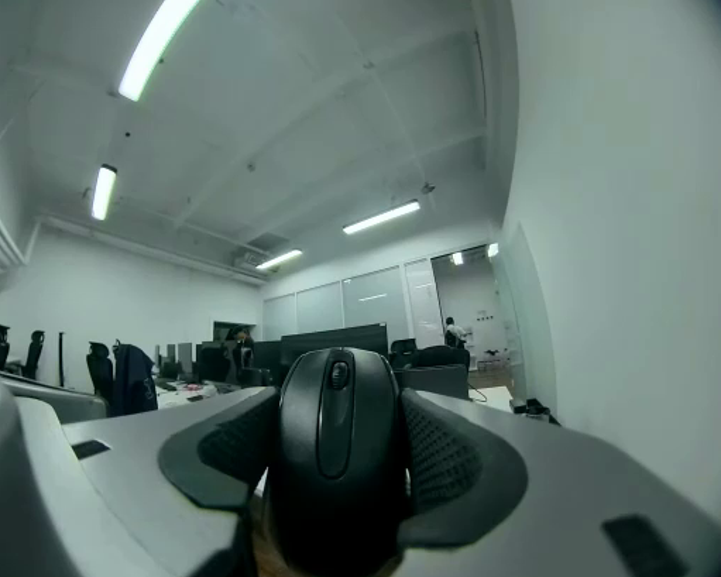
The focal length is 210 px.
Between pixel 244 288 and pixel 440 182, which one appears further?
pixel 244 288

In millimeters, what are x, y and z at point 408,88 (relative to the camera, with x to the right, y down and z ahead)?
(672, -2512, 2083)

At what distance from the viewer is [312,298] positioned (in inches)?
192.84

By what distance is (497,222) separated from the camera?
3.32 meters

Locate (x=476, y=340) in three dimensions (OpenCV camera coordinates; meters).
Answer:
(2.255, 1.012, 3.901)

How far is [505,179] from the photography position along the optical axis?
9.432 ft

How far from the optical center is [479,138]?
2.89 metres

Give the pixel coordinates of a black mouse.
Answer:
(335, 464)

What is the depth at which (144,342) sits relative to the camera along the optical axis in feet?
9.69

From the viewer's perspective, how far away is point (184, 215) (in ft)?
10.31

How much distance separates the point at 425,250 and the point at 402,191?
1.29m

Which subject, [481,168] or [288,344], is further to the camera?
[481,168]

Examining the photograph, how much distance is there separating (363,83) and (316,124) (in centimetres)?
82.8

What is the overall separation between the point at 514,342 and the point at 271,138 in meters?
4.51

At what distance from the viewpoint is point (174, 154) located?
7.047 ft

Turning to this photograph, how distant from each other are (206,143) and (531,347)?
5.21 metres

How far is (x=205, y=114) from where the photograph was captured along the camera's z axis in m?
1.81

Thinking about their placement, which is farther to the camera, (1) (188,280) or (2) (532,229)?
(1) (188,280)
